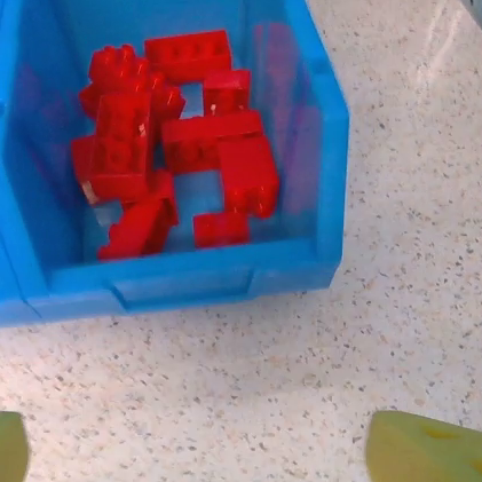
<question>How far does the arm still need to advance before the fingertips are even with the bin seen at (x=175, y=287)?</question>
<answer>0.130m</answer>
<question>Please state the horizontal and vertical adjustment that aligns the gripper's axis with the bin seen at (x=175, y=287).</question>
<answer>0.009m left, then 0.037m down</answer>
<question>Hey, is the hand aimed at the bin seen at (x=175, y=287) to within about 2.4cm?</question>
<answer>No</answer>
